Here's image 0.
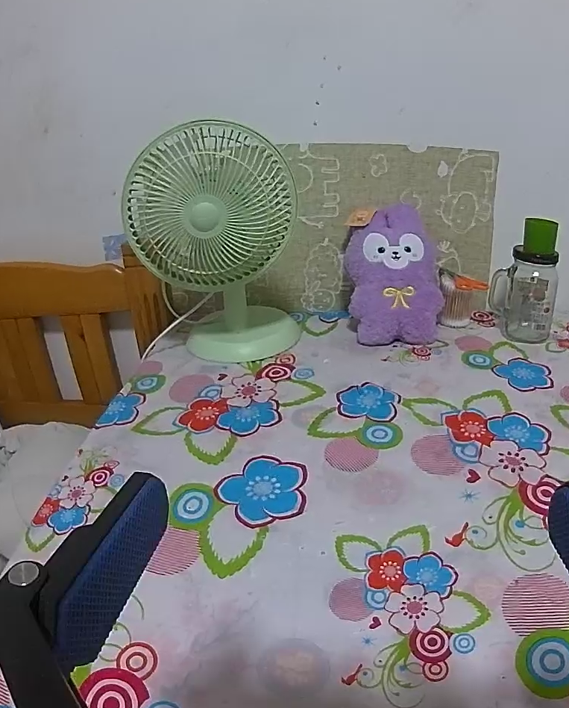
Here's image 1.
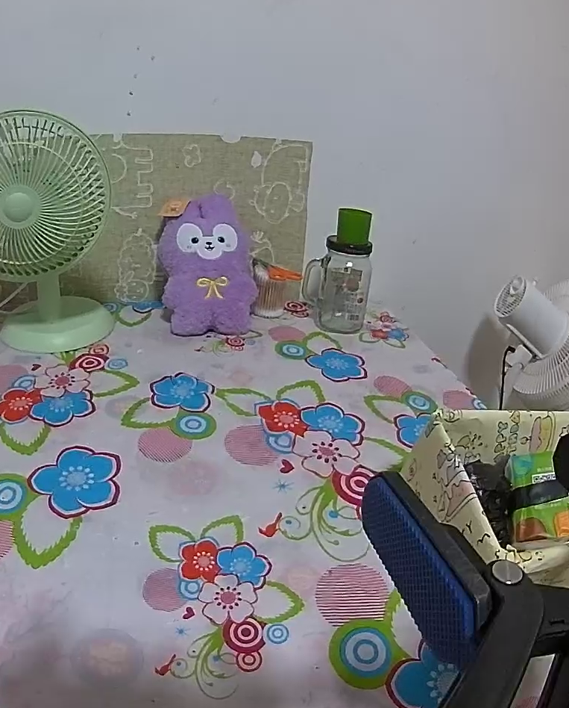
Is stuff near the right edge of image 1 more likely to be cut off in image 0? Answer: Yes.
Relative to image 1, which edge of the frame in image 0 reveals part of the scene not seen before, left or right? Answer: Left.
